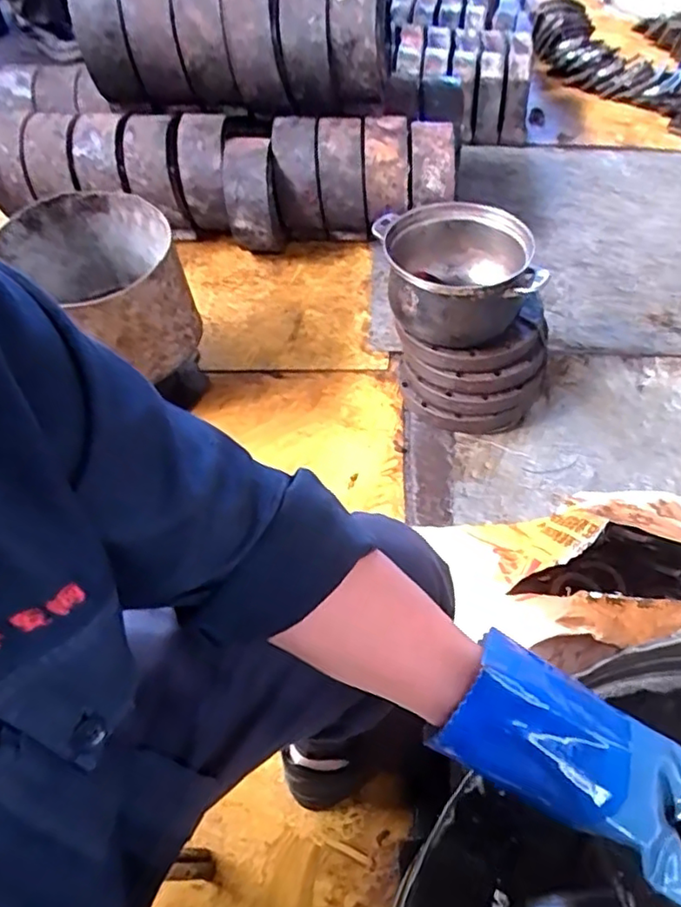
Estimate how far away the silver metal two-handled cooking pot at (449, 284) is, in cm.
92.3
